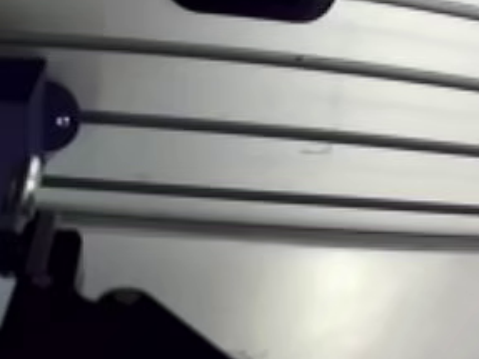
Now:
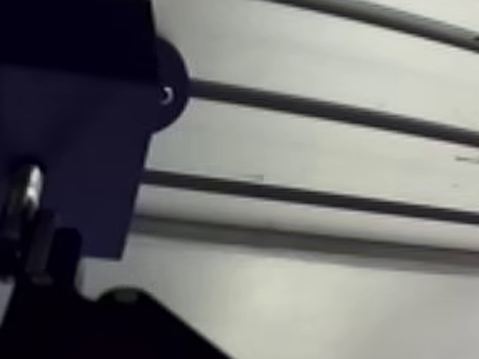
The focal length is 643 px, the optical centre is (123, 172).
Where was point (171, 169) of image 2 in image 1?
[79, 176]
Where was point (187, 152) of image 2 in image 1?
[90, 163]
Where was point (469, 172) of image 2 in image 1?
[318, 162]
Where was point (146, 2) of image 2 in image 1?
[40, 61]
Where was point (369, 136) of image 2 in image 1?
[223, 140]
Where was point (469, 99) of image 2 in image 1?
[299, 104]
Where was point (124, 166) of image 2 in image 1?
[18, 157]
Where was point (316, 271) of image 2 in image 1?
[207, 249]
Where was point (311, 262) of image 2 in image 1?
[201, 242]
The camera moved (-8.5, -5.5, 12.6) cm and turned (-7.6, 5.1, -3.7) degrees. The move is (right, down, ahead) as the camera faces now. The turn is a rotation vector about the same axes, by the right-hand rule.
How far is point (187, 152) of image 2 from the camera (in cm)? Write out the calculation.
Same point in image 1: (90, 163)
Lens distortion: small
With the camera's turn undone = (90, 163) rotated by (7.6, -5.1, 3.7) degrees = (35, 73)
Disparity in x = 35 - 187 = -152 px
Pixels from centre = 35 - 123 = -88 px
Depth = (focal length * move right - pixels from centre * move ahead) / disparity = (643 * (-8.5) - (-88) * 12.6) / (-152) = (-5465.5 - (-1108.8)) / (-152) = -4356.7 / (-152) = 28.7 cm
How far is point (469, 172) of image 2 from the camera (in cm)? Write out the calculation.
Same point in image 1: (318, 162)
Lens distortion: too large to triangulate
Depth by eye ~ 30.2 cm
